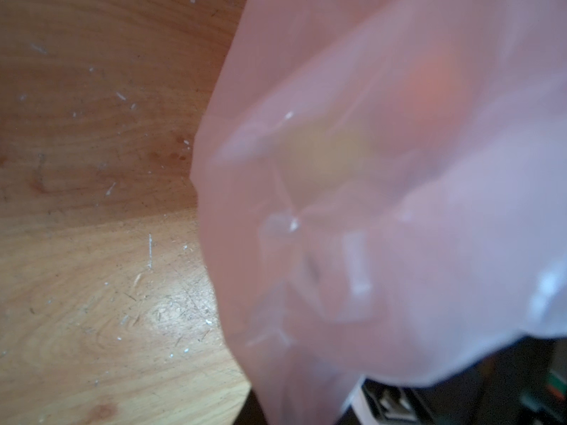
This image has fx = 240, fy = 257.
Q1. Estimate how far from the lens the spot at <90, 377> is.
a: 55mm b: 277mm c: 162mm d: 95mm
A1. c

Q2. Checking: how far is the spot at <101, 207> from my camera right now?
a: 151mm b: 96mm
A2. a

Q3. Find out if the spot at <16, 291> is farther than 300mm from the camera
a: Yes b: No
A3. b

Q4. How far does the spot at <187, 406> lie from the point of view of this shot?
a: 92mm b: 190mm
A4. b

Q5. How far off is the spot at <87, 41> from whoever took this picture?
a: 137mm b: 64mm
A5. a

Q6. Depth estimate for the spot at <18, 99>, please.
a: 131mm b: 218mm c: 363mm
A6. a

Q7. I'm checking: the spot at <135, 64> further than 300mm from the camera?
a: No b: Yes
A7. a

